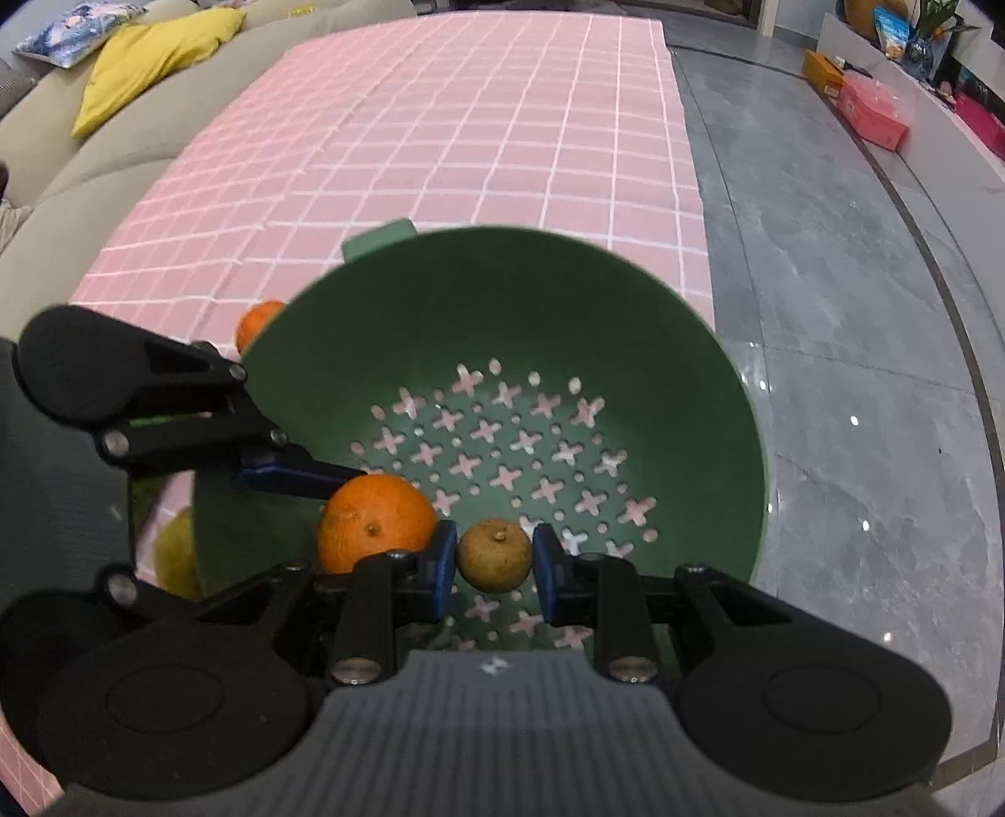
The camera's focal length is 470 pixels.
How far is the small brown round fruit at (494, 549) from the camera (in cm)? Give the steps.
Physical size ≈ 2.1 cm
Edges: (494, 518), (494, 594)
Size in pixels = 594 − 518 = 76 px
Depth = focal length × physical size / size in pixels = 470 × 2.1 / 76 = 13.0 cm
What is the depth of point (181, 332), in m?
0.29
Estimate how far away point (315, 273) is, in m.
0.30
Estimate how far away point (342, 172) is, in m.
0.36
